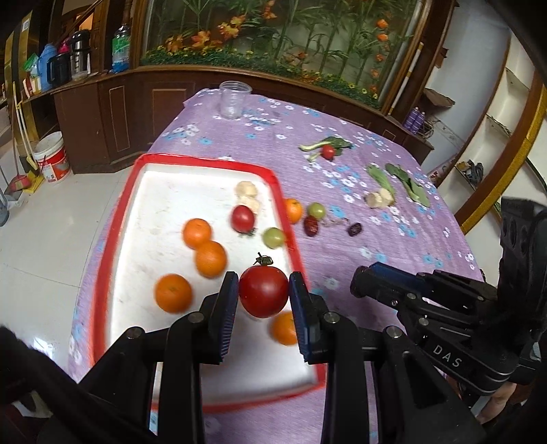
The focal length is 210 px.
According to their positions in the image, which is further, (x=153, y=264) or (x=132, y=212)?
(x=132, y=212)

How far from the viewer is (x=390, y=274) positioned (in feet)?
0.470

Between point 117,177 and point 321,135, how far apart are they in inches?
55.82

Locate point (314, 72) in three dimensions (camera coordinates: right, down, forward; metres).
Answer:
(0.347, -1.013, 1.116)

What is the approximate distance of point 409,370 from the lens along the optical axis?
4.7cm

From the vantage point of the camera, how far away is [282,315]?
18.5cm

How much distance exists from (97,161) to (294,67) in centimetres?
152.0

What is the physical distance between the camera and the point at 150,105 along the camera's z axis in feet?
3.546

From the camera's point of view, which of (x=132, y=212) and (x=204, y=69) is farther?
(x=204, y=69)

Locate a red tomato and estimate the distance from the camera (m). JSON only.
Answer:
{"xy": [263, 295], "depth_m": 0.115}

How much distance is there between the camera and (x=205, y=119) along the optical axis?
44.2cm

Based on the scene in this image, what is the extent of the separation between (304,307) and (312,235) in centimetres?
20.9

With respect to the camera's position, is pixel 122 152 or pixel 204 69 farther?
pixel 122 152

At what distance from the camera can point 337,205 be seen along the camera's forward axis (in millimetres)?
353

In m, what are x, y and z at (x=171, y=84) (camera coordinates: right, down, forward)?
(-0.563, -0.860, 1.005)

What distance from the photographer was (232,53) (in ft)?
3.207

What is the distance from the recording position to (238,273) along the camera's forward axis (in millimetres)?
225

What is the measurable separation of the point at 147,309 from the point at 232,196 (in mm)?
186
